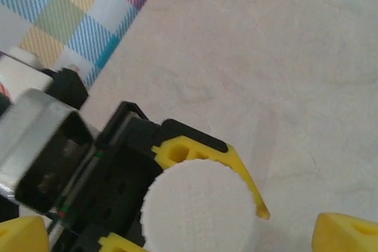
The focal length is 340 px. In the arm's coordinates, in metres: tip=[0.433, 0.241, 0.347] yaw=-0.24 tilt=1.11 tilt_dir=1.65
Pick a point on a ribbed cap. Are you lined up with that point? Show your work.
Ribbed cap: pixel (201, 221)
Spot straight below the gripper: (222, 247)
Offset right in the image ≈ -0.006 m
Offset up in the image ≈ 0.008 m
Image right, in the arm's axes = (cos(yaw), sin(yaw)) = (cos(-0.24), sin(-0.24)) = (0.971, -0.238)
Image up, in the arm's axes = (-sin(yaw), cos(yaw)) = (0.238, 0.971)
Move = offset right × image right + offset up × image up = -0.006 × (0.971, -0.238) + 0.008 × (0.238, 0.971) = (-0.004, 0.009) m
Goal = tip + move = (0.433, 0.241) + (-0.004, 0.009) = (0.429, 0.250) m
Length of the move = √((-0.004)² + 0.009²) = 0.010 m
Lined up (within 0.02 m)? 0.010 < 0.02, so yes
